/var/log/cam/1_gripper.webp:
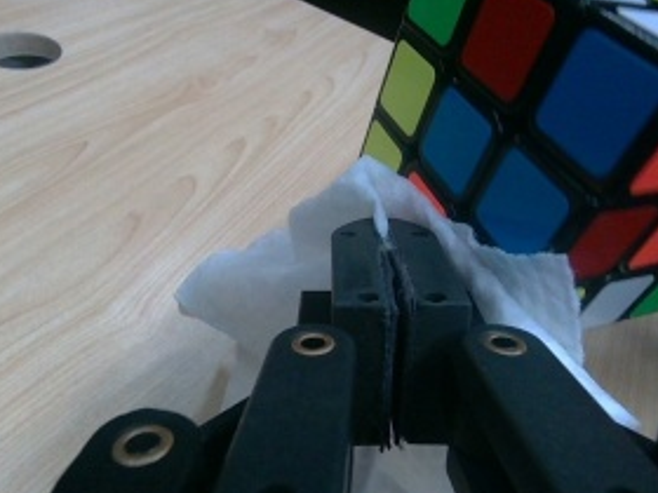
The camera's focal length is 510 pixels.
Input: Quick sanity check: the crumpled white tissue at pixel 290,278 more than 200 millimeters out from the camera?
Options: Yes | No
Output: No
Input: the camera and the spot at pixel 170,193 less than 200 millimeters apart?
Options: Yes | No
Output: No
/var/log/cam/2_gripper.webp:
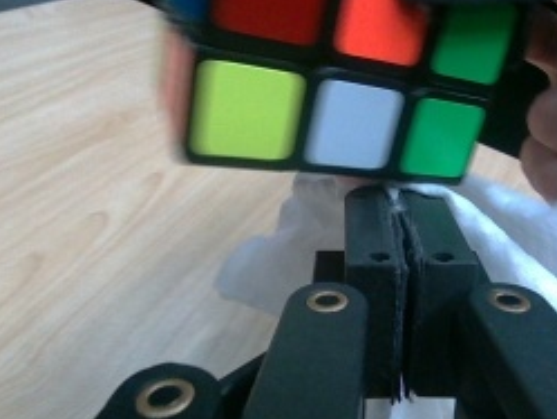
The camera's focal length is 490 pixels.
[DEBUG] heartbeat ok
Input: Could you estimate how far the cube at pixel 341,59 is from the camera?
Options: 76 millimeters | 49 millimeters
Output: 76 millimeters
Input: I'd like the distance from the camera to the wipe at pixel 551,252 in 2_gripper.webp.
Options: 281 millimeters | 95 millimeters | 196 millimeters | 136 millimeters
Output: 95 millimeters
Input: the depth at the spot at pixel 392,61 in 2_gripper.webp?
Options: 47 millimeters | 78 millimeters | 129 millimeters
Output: 78 millimeters
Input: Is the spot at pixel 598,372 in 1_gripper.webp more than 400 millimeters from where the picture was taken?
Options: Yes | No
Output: No
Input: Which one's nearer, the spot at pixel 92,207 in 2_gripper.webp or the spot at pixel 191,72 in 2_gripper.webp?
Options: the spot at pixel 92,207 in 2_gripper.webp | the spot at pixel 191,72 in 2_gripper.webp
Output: the spot at pixel 191,72 in 2_gripper.webp
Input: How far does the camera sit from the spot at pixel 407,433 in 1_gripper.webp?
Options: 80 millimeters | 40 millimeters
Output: 80 millimeters
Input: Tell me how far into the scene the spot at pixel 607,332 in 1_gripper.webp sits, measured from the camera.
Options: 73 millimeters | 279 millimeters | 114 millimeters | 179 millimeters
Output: 279 millimeters
